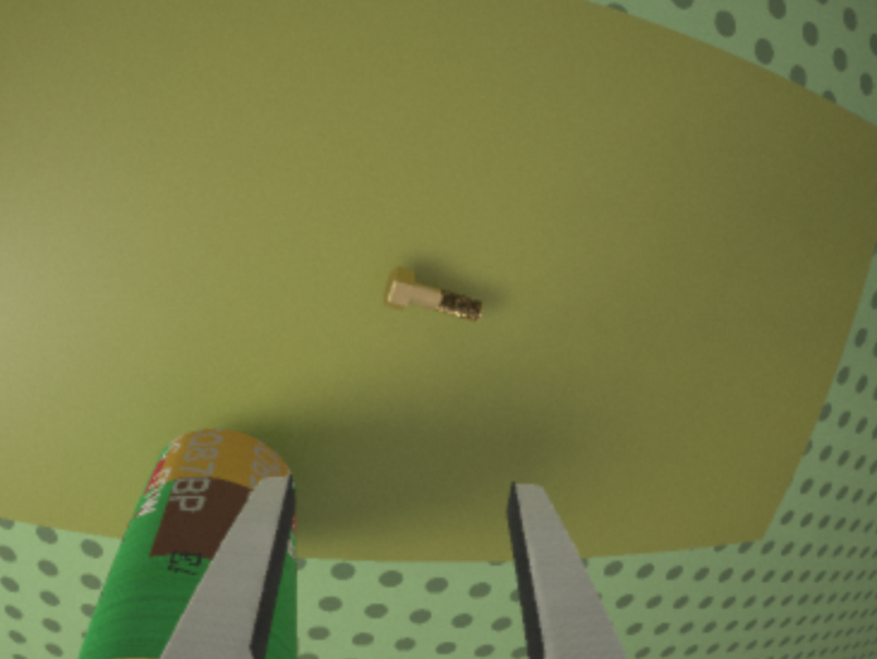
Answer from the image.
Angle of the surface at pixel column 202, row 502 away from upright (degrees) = 1
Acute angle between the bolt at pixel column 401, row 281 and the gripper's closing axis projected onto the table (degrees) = 17
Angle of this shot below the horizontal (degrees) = 67
